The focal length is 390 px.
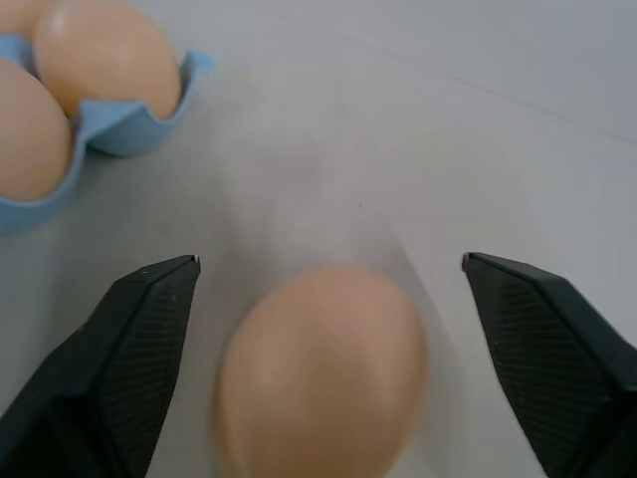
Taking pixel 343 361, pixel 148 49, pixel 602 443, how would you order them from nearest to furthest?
pixel 602 443 < pixel 343 361 < pixel 148 49

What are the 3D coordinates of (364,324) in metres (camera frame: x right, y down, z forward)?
(0.011, 0.019, 0.085)

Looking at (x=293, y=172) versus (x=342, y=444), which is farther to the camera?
(x=293, y=172)

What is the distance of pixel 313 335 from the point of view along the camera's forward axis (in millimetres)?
83

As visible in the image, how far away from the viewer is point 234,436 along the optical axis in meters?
0.078

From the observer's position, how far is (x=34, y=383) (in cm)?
5.6

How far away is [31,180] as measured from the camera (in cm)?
9.6

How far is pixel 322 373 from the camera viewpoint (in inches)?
3.10

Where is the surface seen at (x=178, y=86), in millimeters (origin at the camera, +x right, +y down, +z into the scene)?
(-44, -50, 130)

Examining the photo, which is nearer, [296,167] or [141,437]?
[141,437]

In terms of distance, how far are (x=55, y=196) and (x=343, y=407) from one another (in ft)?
0.290

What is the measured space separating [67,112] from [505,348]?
12.9 centimetres

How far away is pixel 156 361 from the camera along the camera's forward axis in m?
0.073

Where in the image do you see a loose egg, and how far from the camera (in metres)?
[320,368], 0.079 metres

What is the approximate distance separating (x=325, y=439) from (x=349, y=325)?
2.3 cm

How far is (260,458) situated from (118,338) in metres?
0.034

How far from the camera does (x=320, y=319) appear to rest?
84 mm

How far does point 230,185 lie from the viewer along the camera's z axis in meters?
0.136
